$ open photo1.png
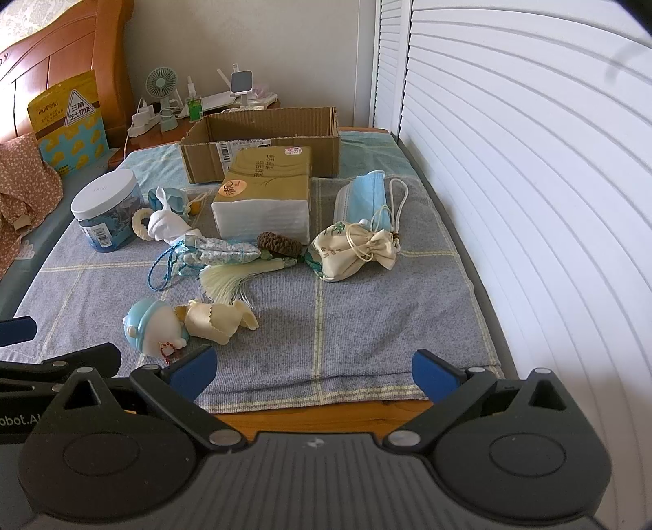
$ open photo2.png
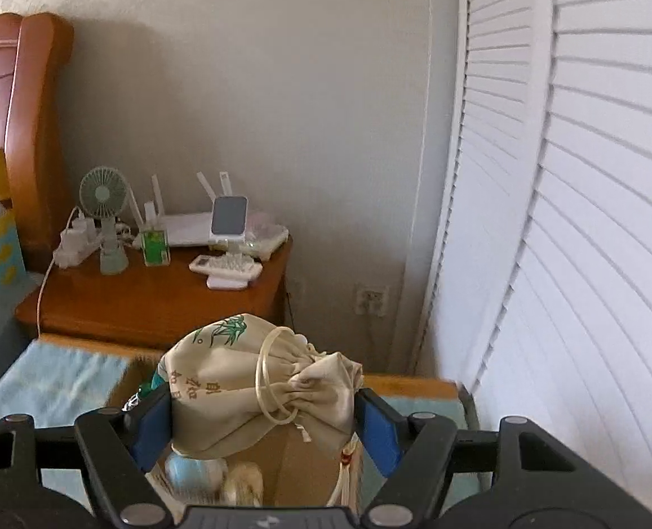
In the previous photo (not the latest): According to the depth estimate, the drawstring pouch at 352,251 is 10 in from the camera.
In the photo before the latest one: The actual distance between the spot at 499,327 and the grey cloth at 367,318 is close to 5 in.
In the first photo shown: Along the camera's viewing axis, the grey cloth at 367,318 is 10 in out.
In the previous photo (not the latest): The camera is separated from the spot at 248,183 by 11 in.
